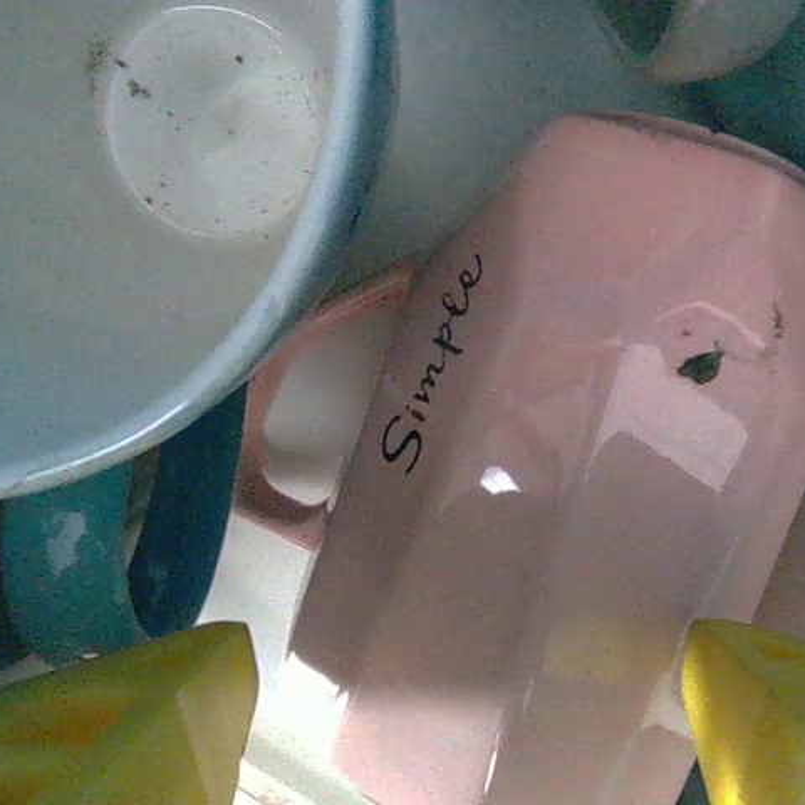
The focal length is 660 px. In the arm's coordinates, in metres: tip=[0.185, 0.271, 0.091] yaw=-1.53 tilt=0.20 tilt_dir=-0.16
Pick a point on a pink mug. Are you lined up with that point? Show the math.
Pink mug: at (591, 436)
Going straight down, the gripper lands at: (468, 651)
Gap right in the picture: about 0.017 m
Gap up in the picture: about 0.030 m
Picture right, in the arm's axes = (cos(yaw), sin(yaw)) = (cos(-1.53), sin(-1.53)) = (0.041, -0.999)
Picture up, in the arm's axes = (-sin(yaw), cos(yaw)) = (0.999, 0.041)
Move = gap right * picture right + gap up * picture up = 0.017 * (0.041, -0.999) + 0.030 * (0.999, 0.041) = (0.031, -0.016) m
Target = tip + move = (0.185, 0.271) + (0.031, -0.016) = (0.216, 0.255) m
Distance to move = sqrt(0.031^2 + (-0.016)^2) = 0.035 m
Lined up (within 0.02 m)? 0.035 >= 0.02, so no
